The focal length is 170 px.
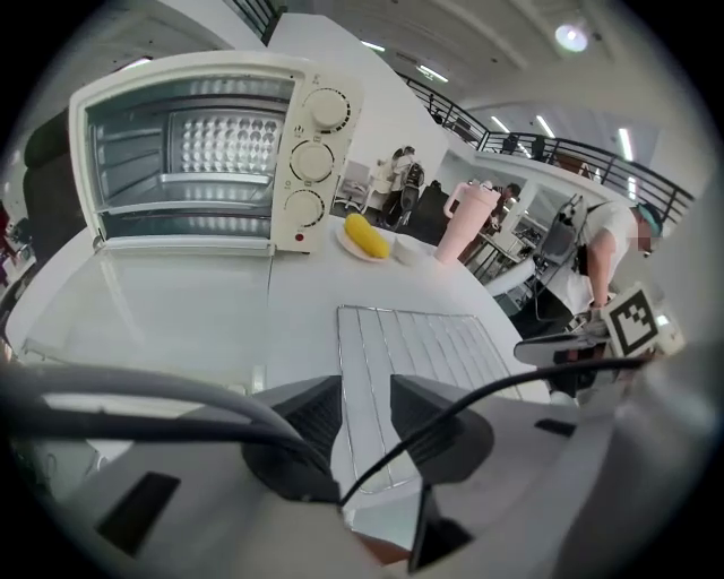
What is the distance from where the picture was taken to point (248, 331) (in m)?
0.162

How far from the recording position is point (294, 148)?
154 mm

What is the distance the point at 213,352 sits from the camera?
5.13 inches

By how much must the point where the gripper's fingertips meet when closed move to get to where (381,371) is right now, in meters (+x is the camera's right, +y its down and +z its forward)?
(0.013, 0.039, 0.073)

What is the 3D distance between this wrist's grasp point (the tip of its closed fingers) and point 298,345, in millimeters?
101

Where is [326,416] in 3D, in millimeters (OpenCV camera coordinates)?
(-22, 73, 84)

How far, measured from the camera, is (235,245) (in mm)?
211

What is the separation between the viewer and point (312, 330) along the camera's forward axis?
19.3cm

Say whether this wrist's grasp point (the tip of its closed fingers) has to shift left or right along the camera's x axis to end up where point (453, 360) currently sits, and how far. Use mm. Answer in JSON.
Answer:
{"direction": "right", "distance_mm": 126}

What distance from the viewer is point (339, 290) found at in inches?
10.24

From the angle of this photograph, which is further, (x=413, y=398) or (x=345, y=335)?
(x=345, y=335)

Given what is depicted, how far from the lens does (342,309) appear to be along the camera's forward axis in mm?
233

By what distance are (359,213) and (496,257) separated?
2.701 meters

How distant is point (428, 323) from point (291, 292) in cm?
21.8

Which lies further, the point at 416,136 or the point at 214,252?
the point at 416,136

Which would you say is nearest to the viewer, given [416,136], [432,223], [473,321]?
[473,321]

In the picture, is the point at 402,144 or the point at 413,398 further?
the point at 402,144

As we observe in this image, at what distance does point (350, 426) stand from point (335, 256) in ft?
0.911

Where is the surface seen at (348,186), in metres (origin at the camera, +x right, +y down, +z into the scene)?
(-0.277, -1.974, 2.915)

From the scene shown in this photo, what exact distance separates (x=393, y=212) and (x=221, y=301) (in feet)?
10.037

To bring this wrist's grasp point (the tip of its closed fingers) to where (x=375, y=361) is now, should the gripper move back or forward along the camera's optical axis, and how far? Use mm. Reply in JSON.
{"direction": "forward", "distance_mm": 80}

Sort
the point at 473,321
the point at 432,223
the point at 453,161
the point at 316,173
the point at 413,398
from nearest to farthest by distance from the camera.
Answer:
1. the point at 413,398
2. the point at 316,173
3. the point at 473,321
4. the point at 432,223
5. the point at 453,161

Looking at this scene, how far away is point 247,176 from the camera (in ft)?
0.931

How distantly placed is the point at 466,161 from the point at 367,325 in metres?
5.637

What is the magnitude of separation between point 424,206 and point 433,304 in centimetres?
187.3

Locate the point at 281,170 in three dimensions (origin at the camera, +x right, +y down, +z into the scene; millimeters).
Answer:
(-99, -145, 168)

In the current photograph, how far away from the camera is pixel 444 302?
337mm
